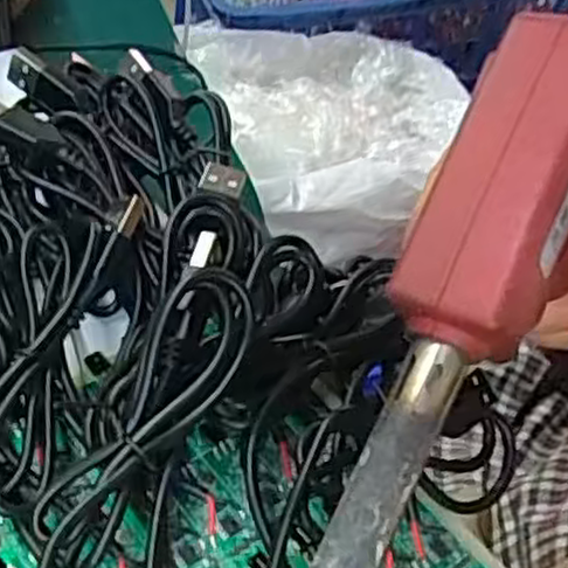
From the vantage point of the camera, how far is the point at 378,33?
1.114m

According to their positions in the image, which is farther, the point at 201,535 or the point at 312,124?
the point at 312,124

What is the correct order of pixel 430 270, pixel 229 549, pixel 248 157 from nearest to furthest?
pixel 430 270, pixel 229 549, pixel 248 157

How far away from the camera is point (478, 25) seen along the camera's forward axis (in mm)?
1169

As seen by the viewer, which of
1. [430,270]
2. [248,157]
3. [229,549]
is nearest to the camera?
[430,270]

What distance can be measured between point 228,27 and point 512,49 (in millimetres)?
845

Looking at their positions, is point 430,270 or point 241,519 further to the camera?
point 241,519

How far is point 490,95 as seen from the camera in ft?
0.670

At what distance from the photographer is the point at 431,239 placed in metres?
0.194

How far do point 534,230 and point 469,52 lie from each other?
105.3 cm

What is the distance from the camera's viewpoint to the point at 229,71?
95.4 cm

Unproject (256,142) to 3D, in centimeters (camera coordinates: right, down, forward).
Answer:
(-2.9, -14.5, 88.7)

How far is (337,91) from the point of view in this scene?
1.052 m

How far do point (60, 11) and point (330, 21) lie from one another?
704 millimetres

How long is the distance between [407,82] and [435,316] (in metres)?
0.927

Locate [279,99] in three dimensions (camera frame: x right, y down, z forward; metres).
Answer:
(-0.005, -0.189, 0.897)

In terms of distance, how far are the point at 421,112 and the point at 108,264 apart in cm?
84.0

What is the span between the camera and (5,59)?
1.128ft

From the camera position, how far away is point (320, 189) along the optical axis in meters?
0.823

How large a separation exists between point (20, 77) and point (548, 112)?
0.166m

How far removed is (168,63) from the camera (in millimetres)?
406

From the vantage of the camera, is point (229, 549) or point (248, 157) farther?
point (248, 157)

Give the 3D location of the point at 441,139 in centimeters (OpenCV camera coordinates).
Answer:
(17.5, -16.2, 99.1)
